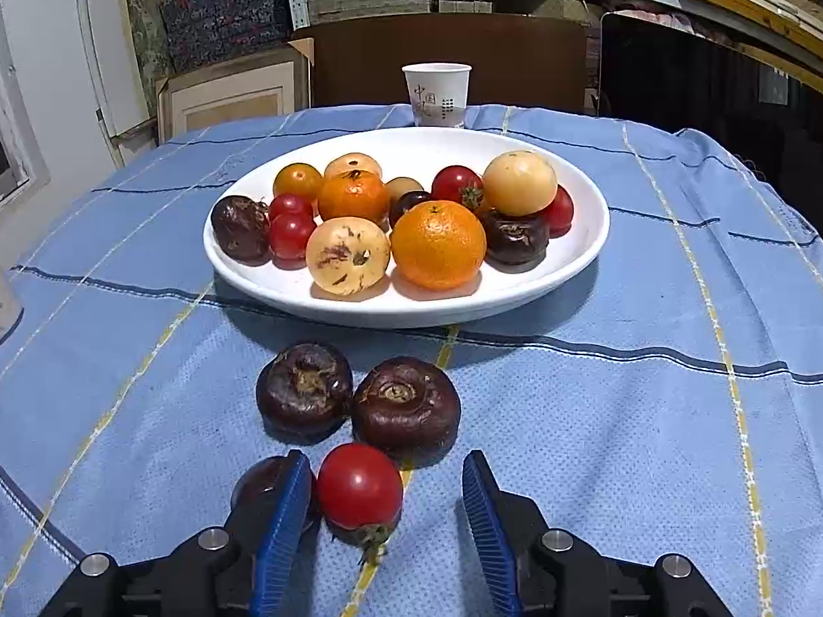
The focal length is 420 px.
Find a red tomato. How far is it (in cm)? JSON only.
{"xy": [360, 489], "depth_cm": 12.3}
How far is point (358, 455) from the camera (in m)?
0.130
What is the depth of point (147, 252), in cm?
29.9
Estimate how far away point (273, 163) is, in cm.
30.0
